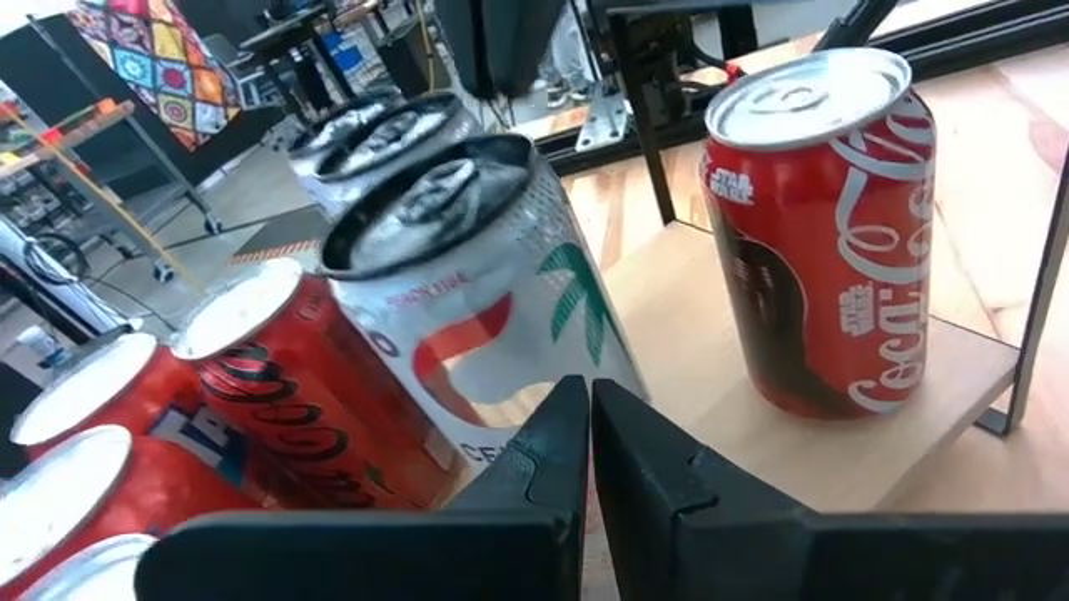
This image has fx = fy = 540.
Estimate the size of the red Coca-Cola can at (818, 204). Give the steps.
Actual size ≈ 12.8 cm
Edge pixels: (818, 52), (818, 418)
Size in pixels = 418 − 52 = 366 px
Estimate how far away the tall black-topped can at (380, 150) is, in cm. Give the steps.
Actual size ≈ 5.0 cm
Edge pixels: (323, 184), (462, 104)
Size in pixels = √((462 − 323)² + (184 − 104)²) = 160 px
Distance from the camera = focal length × actual size ÷ size in pixels = 540 × 5.0 ÷ 160 = 16.9 cm
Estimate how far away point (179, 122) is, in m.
4.78
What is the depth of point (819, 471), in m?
0.20
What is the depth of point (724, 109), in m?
0.17
